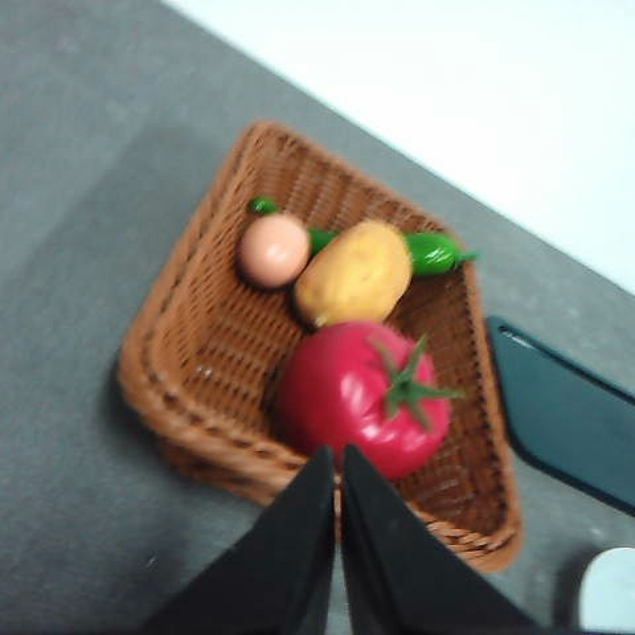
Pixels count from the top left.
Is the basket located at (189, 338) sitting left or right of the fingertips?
Left, I think.
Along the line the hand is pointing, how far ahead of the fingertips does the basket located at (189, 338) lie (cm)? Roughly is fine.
Estimated 17 centimeters.
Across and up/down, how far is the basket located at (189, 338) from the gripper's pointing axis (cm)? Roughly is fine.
Move the gripper 8 centimeters left and 4 centimeters down.
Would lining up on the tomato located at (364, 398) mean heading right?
Yes.
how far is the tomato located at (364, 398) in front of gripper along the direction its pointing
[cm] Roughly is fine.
Looks like 13 centimeters.
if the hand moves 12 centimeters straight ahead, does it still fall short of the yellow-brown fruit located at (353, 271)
Yes.
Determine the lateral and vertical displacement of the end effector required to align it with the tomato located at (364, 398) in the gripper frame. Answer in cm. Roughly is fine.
To line the gripper up with the tomato located at (364, 398) in its own frame, it should move 1 centimeter right and 6 centimeters down.
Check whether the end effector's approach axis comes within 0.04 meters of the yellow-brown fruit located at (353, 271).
Yes.
